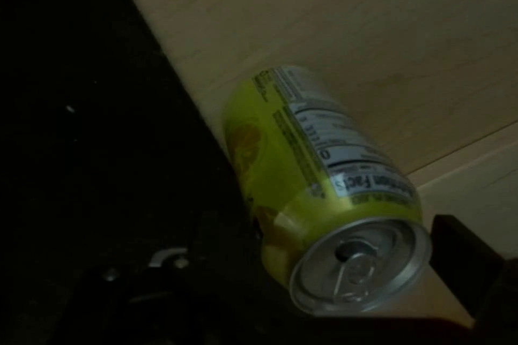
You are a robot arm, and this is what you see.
- the yellow-green soda can width across: 2.2 inches.
- camera-to-yellow-green soda can distance: 5.8 inches.
- the yellow-green soda can long side: 5.0 inches.
